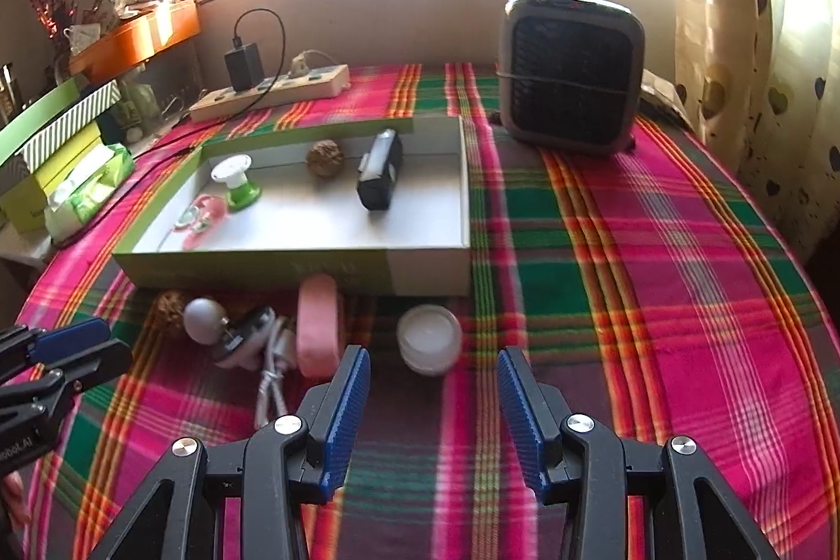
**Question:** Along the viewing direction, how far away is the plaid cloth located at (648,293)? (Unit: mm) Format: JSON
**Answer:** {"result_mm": 176}

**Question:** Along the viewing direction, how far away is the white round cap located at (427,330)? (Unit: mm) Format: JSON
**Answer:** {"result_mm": 151}

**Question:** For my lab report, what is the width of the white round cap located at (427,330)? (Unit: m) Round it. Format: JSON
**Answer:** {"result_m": 0.03}

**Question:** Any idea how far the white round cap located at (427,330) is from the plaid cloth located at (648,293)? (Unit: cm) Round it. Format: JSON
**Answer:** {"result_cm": 13}

